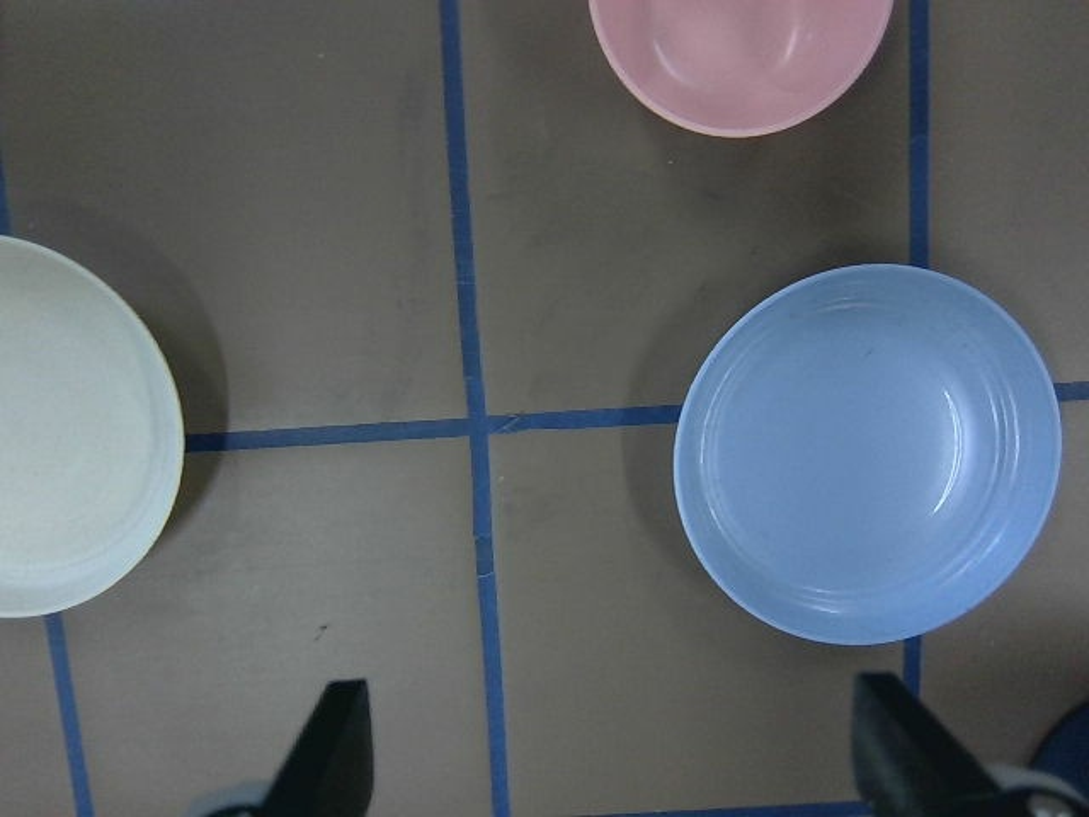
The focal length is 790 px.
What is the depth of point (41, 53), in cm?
40.4
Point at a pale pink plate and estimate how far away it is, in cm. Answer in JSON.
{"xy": [720, 67], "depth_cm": 39.9}
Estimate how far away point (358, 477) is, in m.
0.434
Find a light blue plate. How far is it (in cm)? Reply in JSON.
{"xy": [868, 451], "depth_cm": 42.8}
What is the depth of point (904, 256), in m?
0.417
